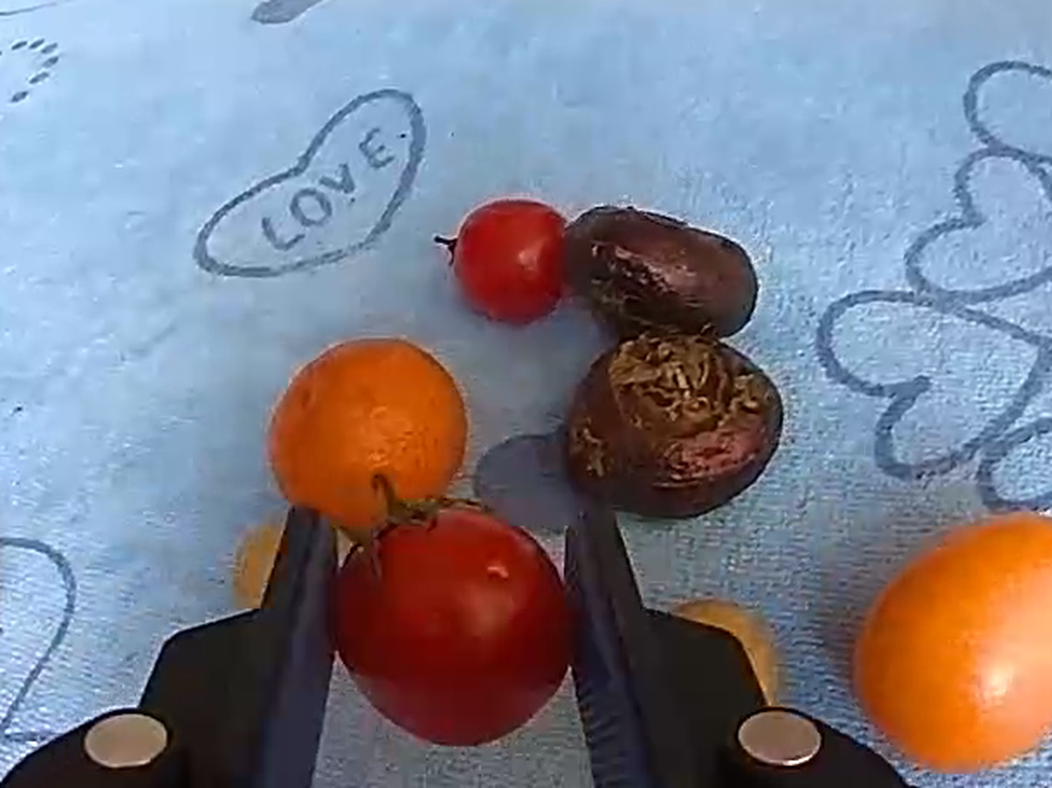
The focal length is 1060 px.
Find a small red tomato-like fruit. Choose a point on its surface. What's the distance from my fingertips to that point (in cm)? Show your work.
Where the fingertips would meet: at (451, 569), depth: about 12.9 cm
Small red tomato-like fruit: at (449, 612), depth: about 11.2 cm
Ahead = object depth - fingertip depth = 11.2 - 12.9 = -1.7 cm
Right of the fingertips: about 0.0 cm
Down from the fingertips: about 0.0 cm
Straight-line distance = sqrt(ahead^2 + right^2 + down^2) = sqrt((-1.7)^2 + 0.0^2 + 0.0^2) = 1.7 cm
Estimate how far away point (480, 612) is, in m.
0.112
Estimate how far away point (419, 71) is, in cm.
34.3
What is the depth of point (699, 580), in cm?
18.8
